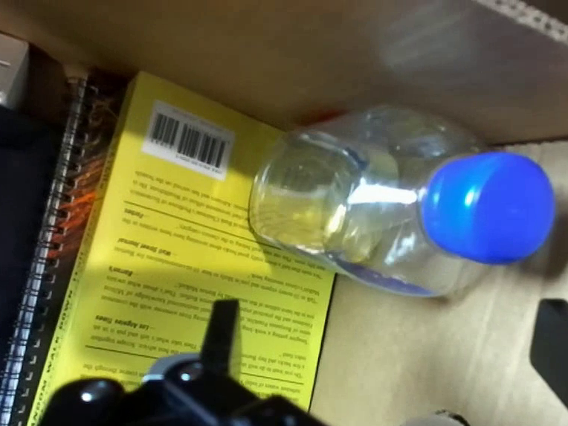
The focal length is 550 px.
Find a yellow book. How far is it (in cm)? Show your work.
Position in the image: (172, 255)
Opposite edges: (75, 261), (321, 335)
Apparent span = sqrt((321 - 75)^2 + (335 - 261)^2) = 257 px
Physical span: about 14.0 cm
Distance = focal length * physical span / apparent span = 550 * 14.0 / 257 = 30.0 cm
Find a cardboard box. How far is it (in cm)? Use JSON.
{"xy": [480, 62], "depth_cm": 14.7}
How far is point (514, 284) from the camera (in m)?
0.196
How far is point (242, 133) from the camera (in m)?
0.290
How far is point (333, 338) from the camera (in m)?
0.311
